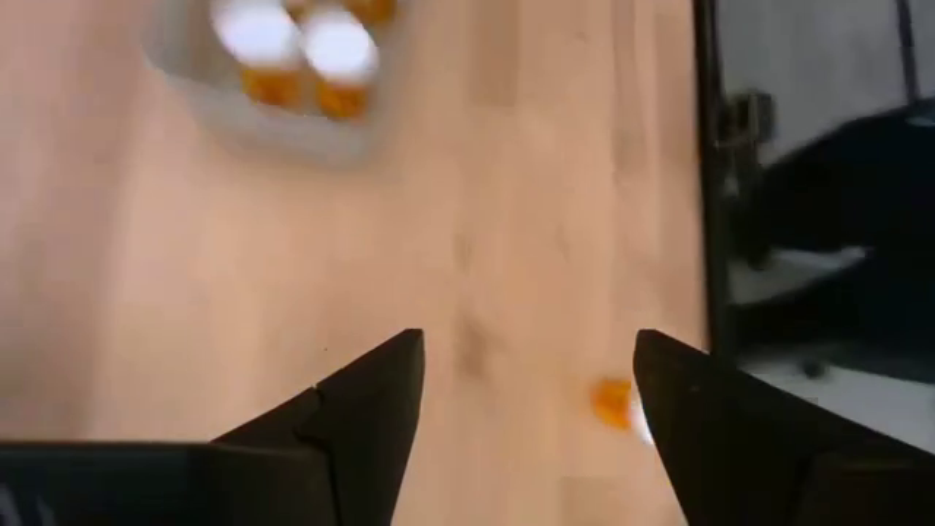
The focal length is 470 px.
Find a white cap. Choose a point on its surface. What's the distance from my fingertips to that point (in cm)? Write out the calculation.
Where the fingertips would meet: at (516, 350), depth ≈ 11.0 cm
White cap: at (342, 53), depth ≈ 31.3 cm
Ahead = object depth - fingertip depth = 31.3 - 11.0 = 20.3 cm
Right of the fingertips ≈ -9.6 cm
Down from the fingertips ≈ -16.2 cm
Distance = sqrt(ahead^2 + right^2 + down^2) = sqrt(20.3^2 + (-9.6)^2 + (-16.2)^2) = 27.7 cm
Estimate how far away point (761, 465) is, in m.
0.06
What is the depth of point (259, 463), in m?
0.04
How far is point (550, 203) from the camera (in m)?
0.42
